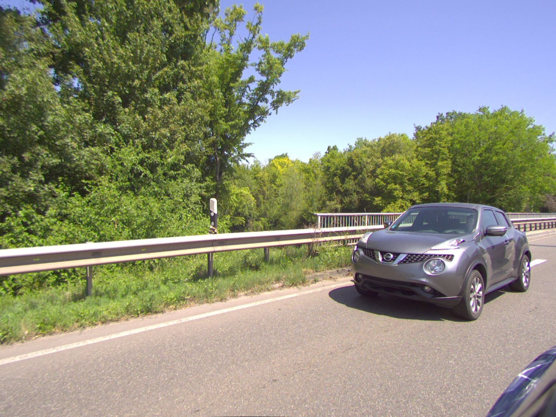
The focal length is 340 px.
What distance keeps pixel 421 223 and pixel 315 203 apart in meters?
44.2

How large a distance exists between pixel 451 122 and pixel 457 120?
78 centimetres

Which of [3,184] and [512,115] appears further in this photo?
[512,115]

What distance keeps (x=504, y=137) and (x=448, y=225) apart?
43.9 metres

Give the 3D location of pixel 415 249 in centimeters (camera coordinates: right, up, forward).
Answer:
(186, -54, 487)

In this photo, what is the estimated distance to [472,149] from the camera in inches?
2116

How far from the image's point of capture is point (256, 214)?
64.3m

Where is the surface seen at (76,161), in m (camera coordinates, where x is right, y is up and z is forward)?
(-4.53, 1.02, 7.42)

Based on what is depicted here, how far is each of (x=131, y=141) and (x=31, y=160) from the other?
196 centimetres

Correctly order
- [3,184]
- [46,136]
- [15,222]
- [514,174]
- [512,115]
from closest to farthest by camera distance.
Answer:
[15,222], [3,184], [46,136], [514,174], [512,115]

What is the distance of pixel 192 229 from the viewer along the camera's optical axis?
867cm

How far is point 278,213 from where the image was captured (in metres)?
61.0

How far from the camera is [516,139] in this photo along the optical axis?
45131 millimetres

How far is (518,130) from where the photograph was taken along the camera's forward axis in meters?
42.0

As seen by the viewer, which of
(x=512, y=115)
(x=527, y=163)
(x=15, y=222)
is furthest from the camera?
(x=512, y=115)

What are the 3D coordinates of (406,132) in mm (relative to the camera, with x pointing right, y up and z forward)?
(20957, 12014, 58136)

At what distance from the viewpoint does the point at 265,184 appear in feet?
230

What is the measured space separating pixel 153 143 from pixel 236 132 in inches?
309

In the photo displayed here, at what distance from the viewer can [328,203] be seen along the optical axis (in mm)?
48487

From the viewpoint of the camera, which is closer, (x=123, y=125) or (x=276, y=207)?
(x=123, y=125)

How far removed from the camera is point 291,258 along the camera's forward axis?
7.25m

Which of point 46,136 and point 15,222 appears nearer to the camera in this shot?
point 15,222

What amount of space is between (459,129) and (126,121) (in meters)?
45.7
